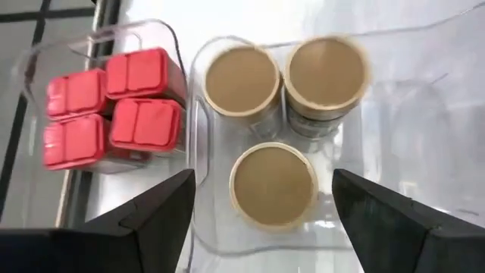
The gripper-frame move from the fingertips to the smaller tray located at <173, 39> is 10.7 cm left, 6.8 cm up and 26.2 cm forward.
